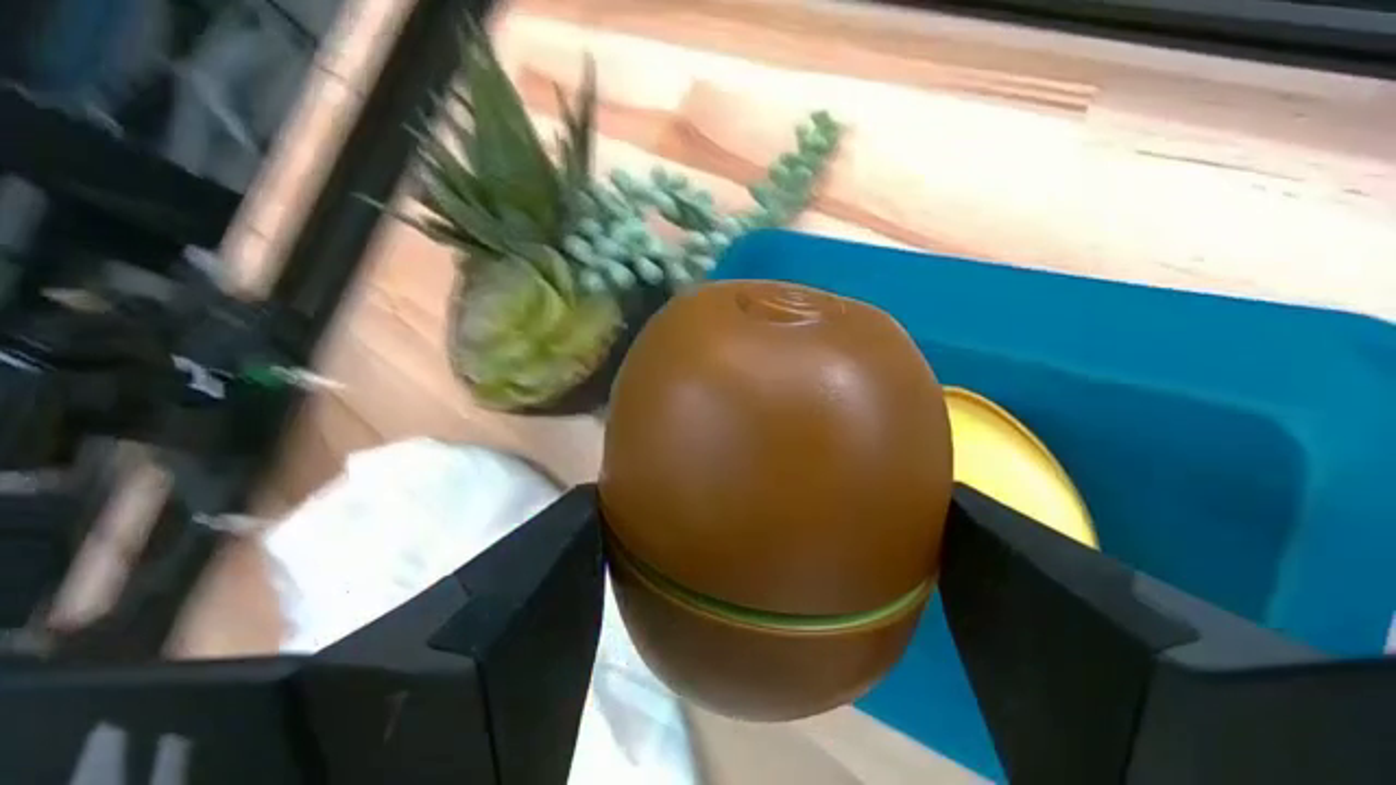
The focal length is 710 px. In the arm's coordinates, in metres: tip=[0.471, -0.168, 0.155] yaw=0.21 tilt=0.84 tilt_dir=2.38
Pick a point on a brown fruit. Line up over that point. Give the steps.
Brown fruit: pixel (777, 459)
Going straight down, the gripper lands at: (781, 513)
Gap right in the image ≈ 0.013 m
Gap up in the image ≈ 0.002 m
Image right, in the arm's axes = (cos(yaw), sin(yaw)) = (cos(0.21), sin(0.21)) = (0.978, 0.208)
Image up, in the arm's axes = (-sin(yaw), cos(yaw)) = (-0.208, 0.978)
Move = gap right × image right + gap up × image up = 0.013 × (0.978, 0.208) + 0.002 × (-0.208, 0.978) = (0.012, 0.005) m
New position = tip + move = (0.471, -0.168) + (0.012, 0.005) = (0.483, -0.163) m
Distance to move = √(0.012² + 0.005²) = 0.013 m
Lined up before the move (within 0.02 m)? 0.013 < 0.02, so yes
